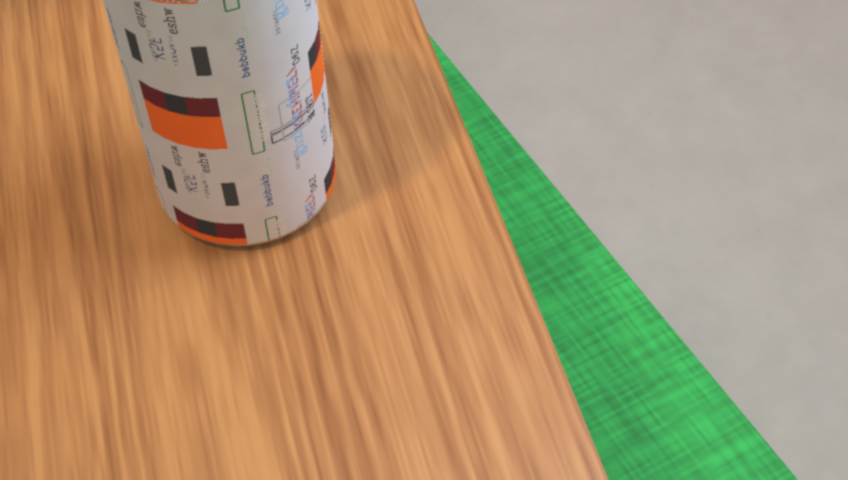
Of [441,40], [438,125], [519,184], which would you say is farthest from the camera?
[441,40]

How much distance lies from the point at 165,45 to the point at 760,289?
4.300 feet

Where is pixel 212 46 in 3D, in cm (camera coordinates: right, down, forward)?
(-6.3, -5.8, 38.3)

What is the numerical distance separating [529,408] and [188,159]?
139 mm

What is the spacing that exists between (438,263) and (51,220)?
144 millimetres

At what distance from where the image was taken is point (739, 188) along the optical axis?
5.561ft

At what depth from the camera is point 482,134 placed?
0.749 m

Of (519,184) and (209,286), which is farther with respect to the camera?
(519,184)

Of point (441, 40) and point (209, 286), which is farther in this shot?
point (441, 40)

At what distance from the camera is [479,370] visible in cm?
42.7

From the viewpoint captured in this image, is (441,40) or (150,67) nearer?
(150,67)

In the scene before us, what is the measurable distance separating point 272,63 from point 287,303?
3.57 inches

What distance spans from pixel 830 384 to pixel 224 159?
1226 millimetres

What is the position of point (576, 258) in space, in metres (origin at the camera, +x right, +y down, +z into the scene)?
(0.082, 0.010, 0.690)

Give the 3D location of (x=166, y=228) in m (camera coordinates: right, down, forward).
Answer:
(-0.094, -0.004, 0.468)

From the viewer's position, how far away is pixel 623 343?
65.5 centimetres

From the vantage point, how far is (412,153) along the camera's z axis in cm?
48.8

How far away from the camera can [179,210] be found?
452 millimetres

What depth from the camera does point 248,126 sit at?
0.412 meters

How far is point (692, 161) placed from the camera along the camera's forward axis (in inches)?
67.98

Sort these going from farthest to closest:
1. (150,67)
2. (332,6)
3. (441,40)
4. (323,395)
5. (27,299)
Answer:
(441,40), (332,6), (27,299), (323,395), (150,67)

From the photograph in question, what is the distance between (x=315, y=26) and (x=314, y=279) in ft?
0.299

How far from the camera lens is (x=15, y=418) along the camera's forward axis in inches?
16.52
